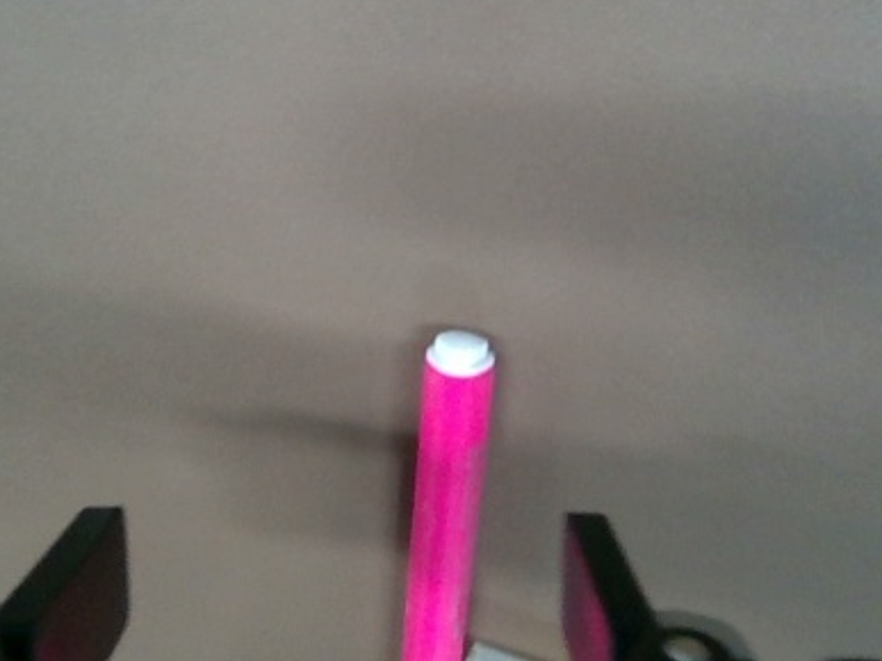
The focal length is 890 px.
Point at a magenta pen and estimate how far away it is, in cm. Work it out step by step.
Pixel: (445, 529)
Opposite edges: (408, 547), (476, 553)
Apparent span = √((476 − 408)² + (553 − 547)²) = 68 px
Physical span ≈ 1.6 cm
Distance = focal length × physical span / apparent span = 890 × 1.6 / 68 = 20.9 cm
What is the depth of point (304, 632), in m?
0.23
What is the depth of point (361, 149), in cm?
19.4
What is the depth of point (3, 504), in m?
0.22
